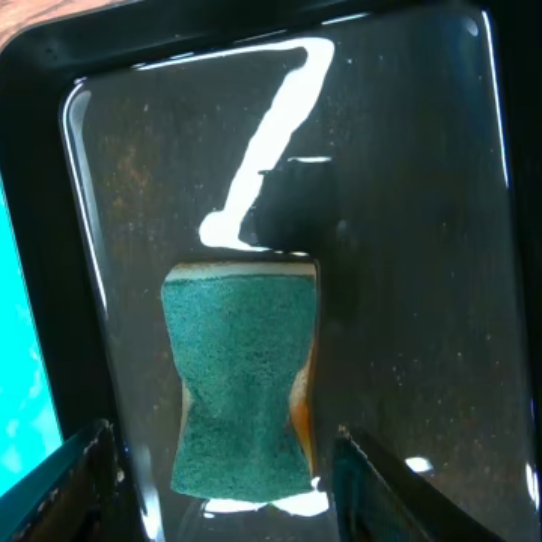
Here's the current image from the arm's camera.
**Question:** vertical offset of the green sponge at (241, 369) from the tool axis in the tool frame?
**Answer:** It's 3.7 centimetres down in the gripper's frame.

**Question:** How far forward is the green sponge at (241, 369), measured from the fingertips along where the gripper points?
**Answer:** About 7.7 centimetres, forward only.

